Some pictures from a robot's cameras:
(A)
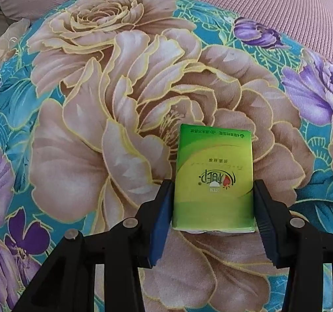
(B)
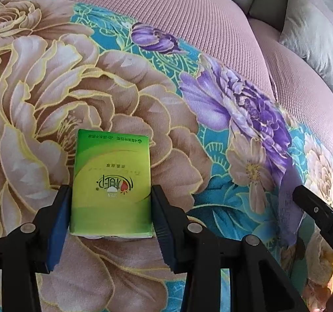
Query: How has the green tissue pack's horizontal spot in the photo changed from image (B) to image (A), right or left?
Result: right
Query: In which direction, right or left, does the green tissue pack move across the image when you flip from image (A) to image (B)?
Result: left
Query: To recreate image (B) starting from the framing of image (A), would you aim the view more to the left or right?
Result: right
